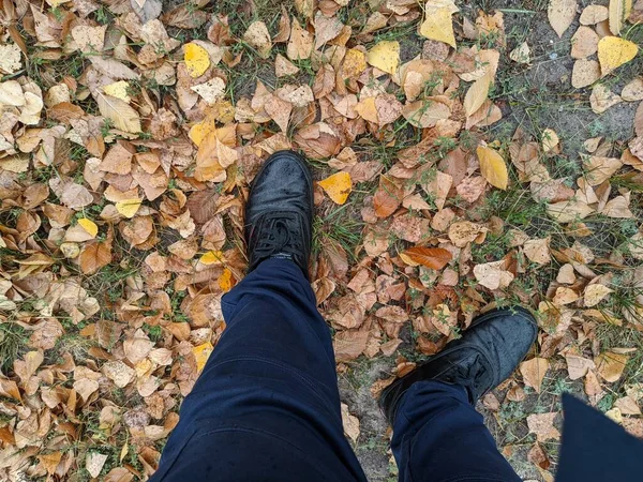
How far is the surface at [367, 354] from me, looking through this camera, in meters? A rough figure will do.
1.04 m
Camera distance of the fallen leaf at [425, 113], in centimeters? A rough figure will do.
97 cm
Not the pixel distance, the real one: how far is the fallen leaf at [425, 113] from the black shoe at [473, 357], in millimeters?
392 mm
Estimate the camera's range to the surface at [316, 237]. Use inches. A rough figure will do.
41 in
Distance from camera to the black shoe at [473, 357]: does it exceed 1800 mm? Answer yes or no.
No
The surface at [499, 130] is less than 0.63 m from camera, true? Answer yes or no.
No
